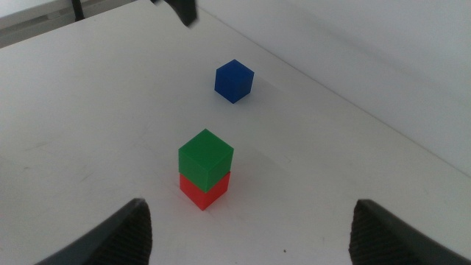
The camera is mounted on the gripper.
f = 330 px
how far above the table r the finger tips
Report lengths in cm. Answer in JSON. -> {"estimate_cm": 34}
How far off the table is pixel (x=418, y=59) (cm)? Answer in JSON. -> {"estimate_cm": 14}
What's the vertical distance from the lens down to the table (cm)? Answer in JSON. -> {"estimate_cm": 45}
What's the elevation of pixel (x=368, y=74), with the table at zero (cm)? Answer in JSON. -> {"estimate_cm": 7}
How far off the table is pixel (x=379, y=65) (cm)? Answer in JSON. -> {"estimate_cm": 10}
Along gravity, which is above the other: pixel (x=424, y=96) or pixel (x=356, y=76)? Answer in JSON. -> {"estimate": "pixel (x=424, y=96)"}
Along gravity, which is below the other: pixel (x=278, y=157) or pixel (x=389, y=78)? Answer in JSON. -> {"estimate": "pixel (x=278, y=157)"}
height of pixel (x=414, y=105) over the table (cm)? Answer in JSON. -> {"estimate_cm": 6}
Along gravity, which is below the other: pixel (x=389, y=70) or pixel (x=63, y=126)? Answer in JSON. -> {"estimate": "pixel (x=63, y=126)"}
